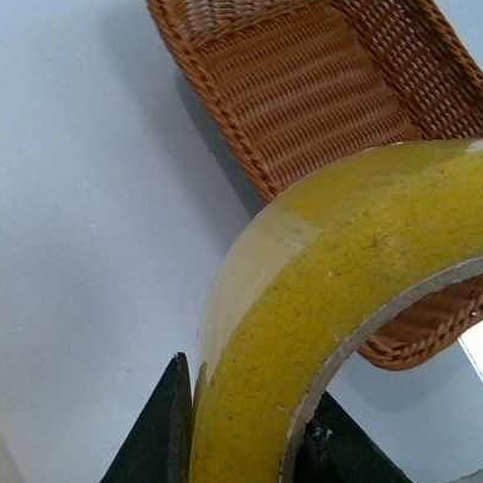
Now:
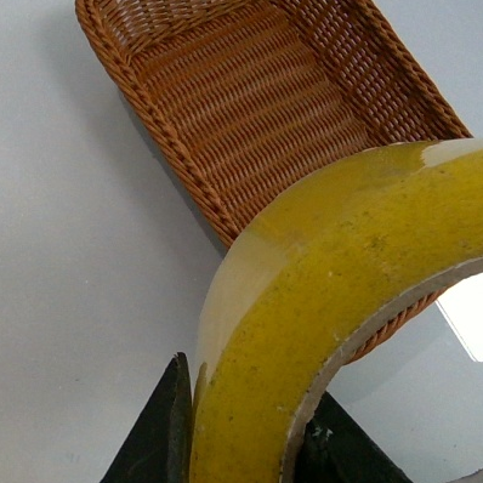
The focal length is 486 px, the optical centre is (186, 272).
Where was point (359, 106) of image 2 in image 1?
[416, 112]
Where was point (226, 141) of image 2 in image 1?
[284, 139]
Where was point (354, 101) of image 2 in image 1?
[412, 107]
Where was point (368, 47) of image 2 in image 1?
[430, 53]
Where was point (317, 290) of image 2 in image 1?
moved
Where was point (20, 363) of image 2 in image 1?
[72, 350]
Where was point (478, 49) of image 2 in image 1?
out of view
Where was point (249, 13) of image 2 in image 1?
[309, 14]
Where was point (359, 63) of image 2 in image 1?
[419, 69]
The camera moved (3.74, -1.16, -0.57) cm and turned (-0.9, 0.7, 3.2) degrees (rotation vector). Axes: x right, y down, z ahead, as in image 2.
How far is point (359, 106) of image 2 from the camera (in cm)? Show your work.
In image 1: (416, 112)
Lens distortion: small
Without the rotation = (416, 112) rotated by (0.9, -0.7, -3.2) degrees = (401, 92)
Shift in x = 401 - 359 = 42 px
Pixels from centre = 401 - 186 = 215 px
Depth = (focal length × move right - pixels from centre × move ahead) / shift = (486 × 3.74 - 215 × (-0.57)) / 42 = (1817.64 - (-122.55)) / 42 = 1940.19 / 42 = 46.2 cm
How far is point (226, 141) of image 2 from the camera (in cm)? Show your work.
In image 1: (284, 139)
Lens distortion: small
Without the rotation = (284, 139) rotated by (0.9, -0.7, -3.2) degrees = (270, 126)
Shift in x = 270 - 226 = 44 px
Pixels from centre = 270 - 186 = 84 px
Depth = (focal length × move right - pixels from centre × move ahead) / shift = (486 × 3.74 - 84 × (-0.57)) / 44 = (1817.64 - (-47.88)) / 44 = 1865.52 / 44 = 42.4 cm
